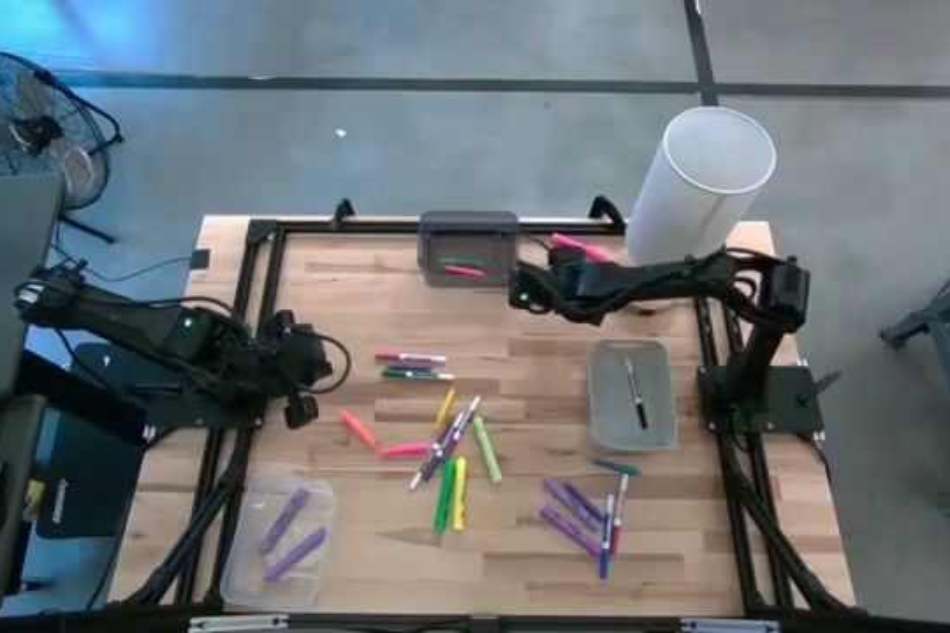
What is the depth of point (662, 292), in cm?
76.3
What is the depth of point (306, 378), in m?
0.835
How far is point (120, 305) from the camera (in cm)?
70.6
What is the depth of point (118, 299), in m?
0.708
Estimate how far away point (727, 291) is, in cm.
69.9
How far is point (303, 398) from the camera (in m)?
0.804
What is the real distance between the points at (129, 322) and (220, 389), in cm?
22.9
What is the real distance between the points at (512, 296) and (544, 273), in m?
0.135
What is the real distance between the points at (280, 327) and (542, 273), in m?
0.407
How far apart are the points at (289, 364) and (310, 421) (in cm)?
11.8
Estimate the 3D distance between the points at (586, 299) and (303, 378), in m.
0.432
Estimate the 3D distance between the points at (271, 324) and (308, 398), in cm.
13.9
